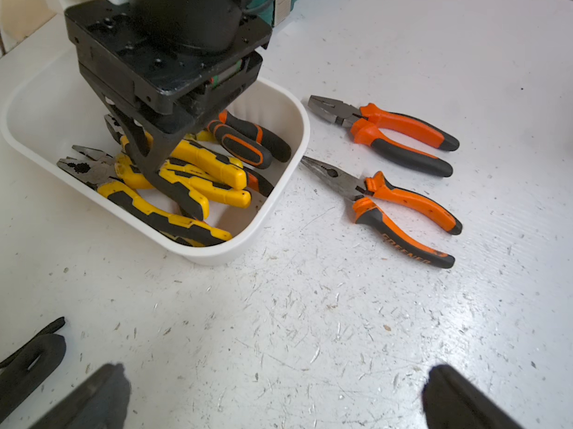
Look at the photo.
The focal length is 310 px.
the white storage box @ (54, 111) position wrt fingertips (inches):
left: 8.5; up: 1.0; forward: 9.6
